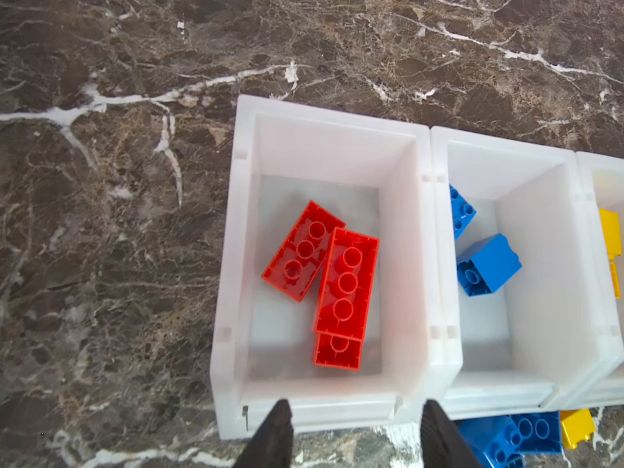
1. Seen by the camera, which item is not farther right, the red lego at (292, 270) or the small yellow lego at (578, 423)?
the red lego
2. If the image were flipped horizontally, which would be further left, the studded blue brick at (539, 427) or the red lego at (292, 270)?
the studded blue brick
